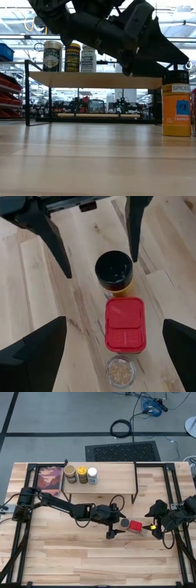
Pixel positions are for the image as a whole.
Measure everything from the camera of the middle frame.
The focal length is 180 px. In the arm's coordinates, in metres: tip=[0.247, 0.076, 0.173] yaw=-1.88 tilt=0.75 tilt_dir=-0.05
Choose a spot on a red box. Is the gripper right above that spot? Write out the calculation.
Red box: at (125, 325)
Where the gripper would land: (129, 342)
Error right in the picture ≈ -0.003 m
Error up in the picture ≈ 0.020 m
Picture right, in the arm's axes = (cos(yaw), sin(yaw)) = (cos(-1.88), sin(-1.88)) = (-0.304, -0.953)
Picture up, in the arm's axes = (-sin(yaw), cos(yaw)) = (0.953, -0.304)
Move = error right × picture right + error up × picture up = -0.003 × (-0.304, -0.953) + 0.020 × (0.953, -0.304) = (0.020, -0.003) m
Goal = tip + move = (0.247, 0.076) + (0.020, -0.003) = (0.267, 0.073) m
Distance to move = √(0.020² + (-0.003)²) = 0.02022 m
Lined up (within 0.02 m)? 0.02022 ≥ 0.02, so no
